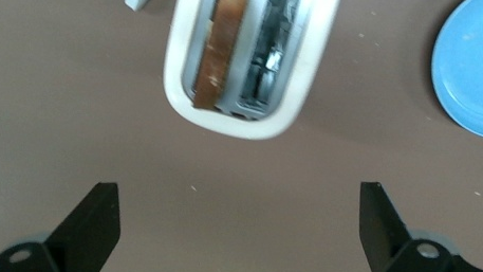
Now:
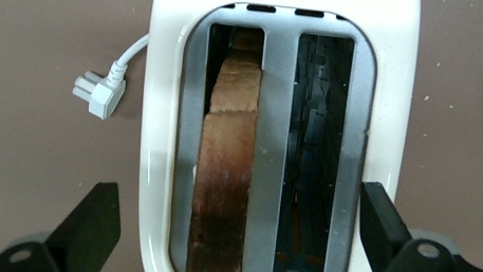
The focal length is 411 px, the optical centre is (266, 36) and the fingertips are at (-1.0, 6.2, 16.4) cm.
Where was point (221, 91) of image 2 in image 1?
out of view
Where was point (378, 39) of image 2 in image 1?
out of view
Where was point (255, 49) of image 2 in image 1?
out of view
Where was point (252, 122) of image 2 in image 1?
[244, 0]
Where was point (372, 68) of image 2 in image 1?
out of view
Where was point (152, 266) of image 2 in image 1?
[171, 82]
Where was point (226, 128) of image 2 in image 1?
out of view
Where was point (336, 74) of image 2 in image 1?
out of view
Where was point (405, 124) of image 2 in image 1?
[328, 28]
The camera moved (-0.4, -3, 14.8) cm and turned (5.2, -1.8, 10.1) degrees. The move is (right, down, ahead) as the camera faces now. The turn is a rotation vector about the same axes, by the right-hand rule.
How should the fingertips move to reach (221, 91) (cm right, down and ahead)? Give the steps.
Same point in image 1: out of view, so can't triangulate
Estimated depth ≈ 16.7 cm
Right of the camera = (x - centre x) × depth / focal length = (221 - 266) × 16.7 / 411 = -1.8 cm
Down from the camera = (y - centre y) × depth / focal length = (91 - 36) × 16.7 / 411 = 2.2 cm
From the fingertips = (right, down, depth) - fingertips = (-1.8, 2.2, 16.7) - (-1.0, 6.2, 16.4) = (-0.8, -4.0, 0.3) cm
Between the fingers? no
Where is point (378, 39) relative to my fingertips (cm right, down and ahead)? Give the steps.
Same point in image 1: out of view, so can't triangulate
Estimated depth ≈ 18.5 cm
Right of the camera = (x - centre x) × depth / focal length = (378 - 266) × 18.5 / 411 = 5.0 cm
Down from the camera = (y - centre y) × depth / focal length = (39 - 36) × 18.5 / 411 = 0.1 cm
From the fingertips = (right, down, depth) - fingertips = (5.0, 0.1, 18.5) - (-1.0, 6.2, 16.4) = (6.0, -6.1, 2.1) cm
Between the fingers? no
